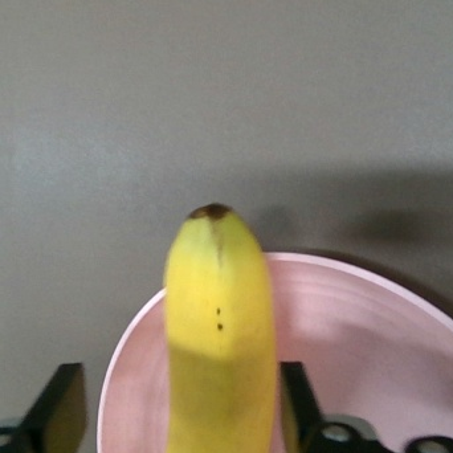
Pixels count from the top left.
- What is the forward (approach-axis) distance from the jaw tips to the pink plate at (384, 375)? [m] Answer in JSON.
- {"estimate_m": 0.029}
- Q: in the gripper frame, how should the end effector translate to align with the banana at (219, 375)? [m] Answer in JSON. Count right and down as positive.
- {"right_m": 0.012, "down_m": -0.006}
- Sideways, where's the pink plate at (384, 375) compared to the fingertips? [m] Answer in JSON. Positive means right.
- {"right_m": 0.076}
